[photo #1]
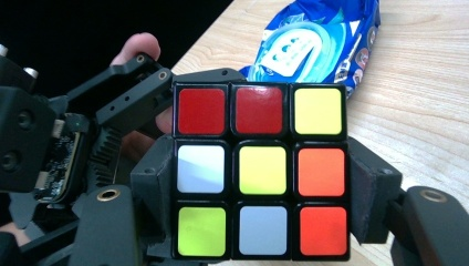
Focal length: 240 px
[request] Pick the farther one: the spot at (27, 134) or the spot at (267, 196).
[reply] The spot at (27, 134).
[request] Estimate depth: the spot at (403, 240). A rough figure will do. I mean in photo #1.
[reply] 63 millimetres.
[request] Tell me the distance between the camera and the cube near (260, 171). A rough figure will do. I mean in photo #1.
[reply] 81 millimetres.
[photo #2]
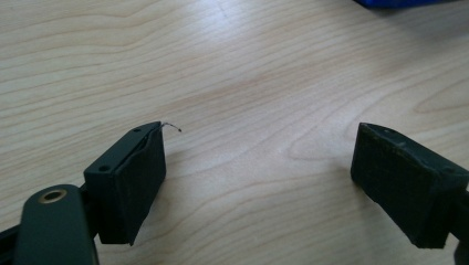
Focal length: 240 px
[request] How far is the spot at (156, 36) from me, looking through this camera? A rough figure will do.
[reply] 140 millimetres.
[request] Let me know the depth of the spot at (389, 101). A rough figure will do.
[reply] 117 millimetres.
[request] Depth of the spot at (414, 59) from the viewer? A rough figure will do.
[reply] 129 millimetres.
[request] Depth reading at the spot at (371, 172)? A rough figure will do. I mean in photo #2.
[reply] 80 millimetres.
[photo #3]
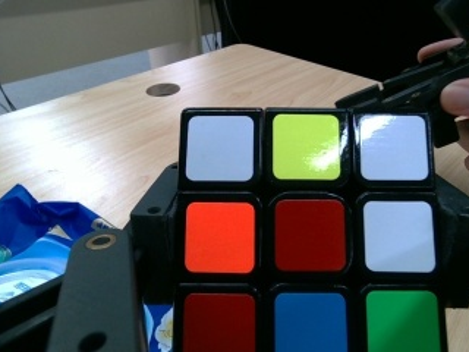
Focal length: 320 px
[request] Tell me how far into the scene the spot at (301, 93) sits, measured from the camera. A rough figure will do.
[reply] 457 millimetres.
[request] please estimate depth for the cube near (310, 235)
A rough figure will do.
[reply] 73 millimetres.
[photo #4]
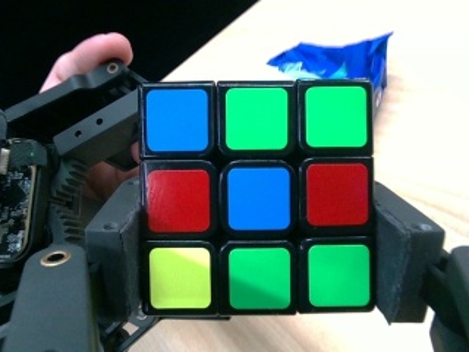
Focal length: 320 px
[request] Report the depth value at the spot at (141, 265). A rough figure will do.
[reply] 79 millimetres.
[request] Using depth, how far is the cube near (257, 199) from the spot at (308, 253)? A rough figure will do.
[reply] 19 millimetres.
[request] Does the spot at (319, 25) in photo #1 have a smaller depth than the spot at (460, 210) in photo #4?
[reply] No.
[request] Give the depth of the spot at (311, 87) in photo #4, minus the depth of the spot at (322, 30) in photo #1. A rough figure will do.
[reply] -170 millimetres.
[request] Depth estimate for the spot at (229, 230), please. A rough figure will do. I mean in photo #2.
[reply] 92 millimetres.
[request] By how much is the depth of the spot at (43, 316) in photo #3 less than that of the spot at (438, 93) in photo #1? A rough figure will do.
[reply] 116 millimetres.
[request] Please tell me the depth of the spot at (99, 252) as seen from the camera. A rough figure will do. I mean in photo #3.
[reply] 71 millimetres.
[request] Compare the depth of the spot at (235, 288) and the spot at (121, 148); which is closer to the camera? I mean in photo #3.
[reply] The spot at (235, 288).
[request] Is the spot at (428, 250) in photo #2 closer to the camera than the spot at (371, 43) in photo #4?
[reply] Yes.
